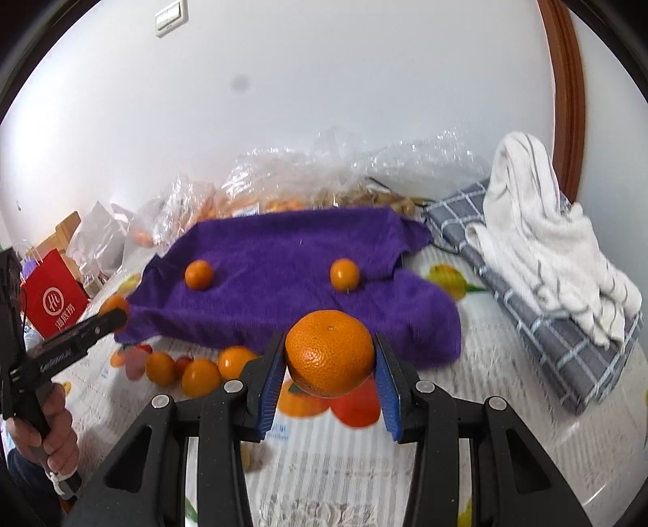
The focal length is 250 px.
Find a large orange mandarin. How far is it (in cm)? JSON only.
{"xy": [329, 346], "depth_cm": 9.8}
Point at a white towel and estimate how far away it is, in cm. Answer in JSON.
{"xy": [523, 183], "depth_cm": 19.7}
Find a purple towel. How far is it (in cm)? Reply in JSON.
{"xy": [271, 262], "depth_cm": 31.8}
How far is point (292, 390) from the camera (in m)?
0.185
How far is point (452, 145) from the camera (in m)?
0.277
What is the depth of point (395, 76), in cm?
31.4
